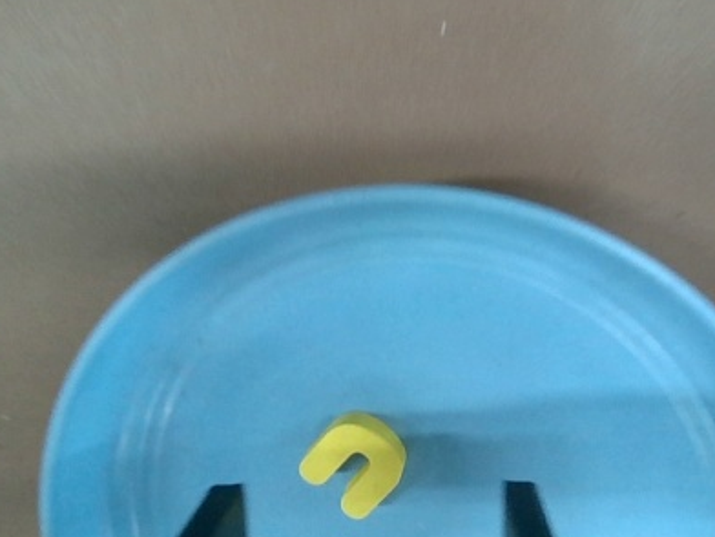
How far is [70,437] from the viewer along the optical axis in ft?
0.622

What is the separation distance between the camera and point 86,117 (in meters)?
0.190

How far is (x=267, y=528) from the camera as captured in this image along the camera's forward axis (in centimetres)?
20.4

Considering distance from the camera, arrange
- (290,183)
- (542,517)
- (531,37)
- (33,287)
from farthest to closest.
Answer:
1. (33,287)
2. (290,183)
3. (531,37)
4. (542,517)

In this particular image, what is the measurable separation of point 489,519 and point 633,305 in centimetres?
7.2

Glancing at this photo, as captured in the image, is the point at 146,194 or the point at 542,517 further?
the point at 146,194

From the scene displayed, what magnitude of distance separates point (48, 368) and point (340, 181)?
0.343 feet

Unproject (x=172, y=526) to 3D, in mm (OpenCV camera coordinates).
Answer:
(-52, 73, 207)

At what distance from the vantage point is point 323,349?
0.187 meters

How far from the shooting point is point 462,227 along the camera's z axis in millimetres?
164

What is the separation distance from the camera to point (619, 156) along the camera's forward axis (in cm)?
16.5

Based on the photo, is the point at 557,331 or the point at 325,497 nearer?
the point at 557,331

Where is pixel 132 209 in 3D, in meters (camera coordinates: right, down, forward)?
(-0.060, -0.016, 0.194)

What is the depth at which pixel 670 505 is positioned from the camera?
0.586 ft

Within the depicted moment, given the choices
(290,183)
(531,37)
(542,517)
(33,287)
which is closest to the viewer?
(542,517)

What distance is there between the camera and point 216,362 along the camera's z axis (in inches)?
7.53

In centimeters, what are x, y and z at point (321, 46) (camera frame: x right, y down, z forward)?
(-0.8, -5.4, 17.2)

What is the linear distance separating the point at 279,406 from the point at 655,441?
99mm

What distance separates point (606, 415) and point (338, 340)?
0.071 metres

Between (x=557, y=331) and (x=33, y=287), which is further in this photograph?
(x=33, y=287)

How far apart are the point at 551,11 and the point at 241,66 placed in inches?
3.01

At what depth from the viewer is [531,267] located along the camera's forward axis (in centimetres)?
16.7
